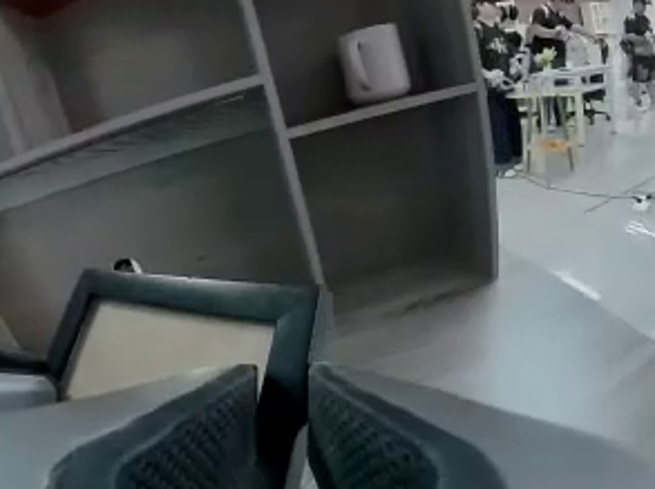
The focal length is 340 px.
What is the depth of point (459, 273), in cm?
48.2
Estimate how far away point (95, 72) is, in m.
0.445
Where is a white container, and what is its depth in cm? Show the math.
Position in the image: (372, 56)
Endpoints: (364, 29), (382, 101)
Span in pixels = √((382 - 364)² + (101 - 29)²) = 74 px
Physical span ≈ 9.1 cm
Depth = focal length · physical span / span in pixels = 340 · 9.1 / 74 = 41.8 cm
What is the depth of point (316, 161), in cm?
51.3
